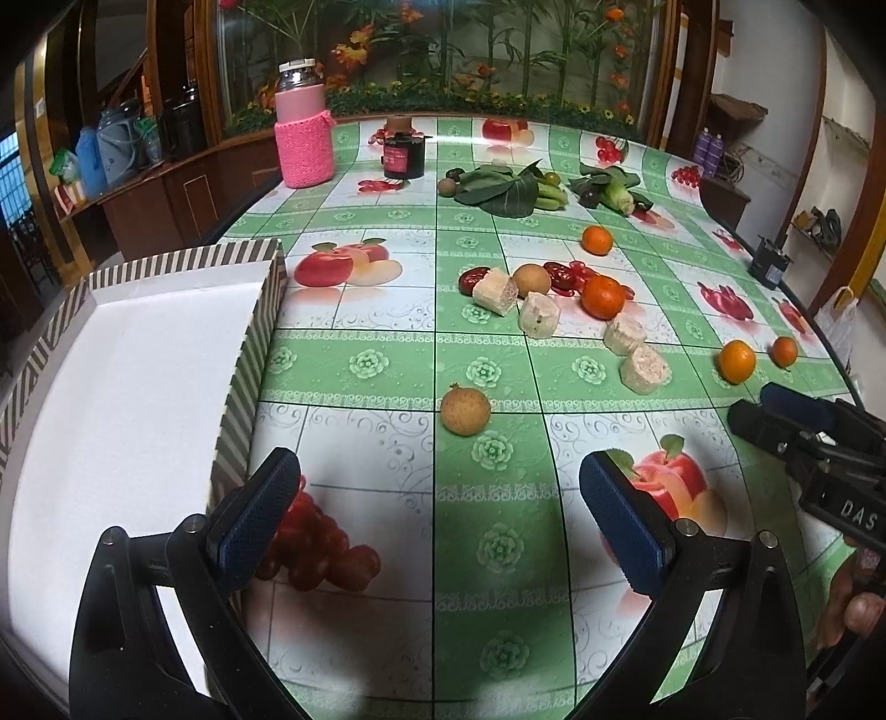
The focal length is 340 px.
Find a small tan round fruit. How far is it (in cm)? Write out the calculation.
Location: (465, 411)
Edges: (439, 404), (489, 418)
Size in pixels = sqrt((489 - 439)^2 + (418 - 404)^2) = 52 px
Physical size ≈ 2.4 cm
Depth = focal length * physical size / size in pixels = 340 * 2.4 / 52 = 15.7 cm
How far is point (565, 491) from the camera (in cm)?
14.5
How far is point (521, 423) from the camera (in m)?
0.172
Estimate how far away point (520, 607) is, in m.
0.111
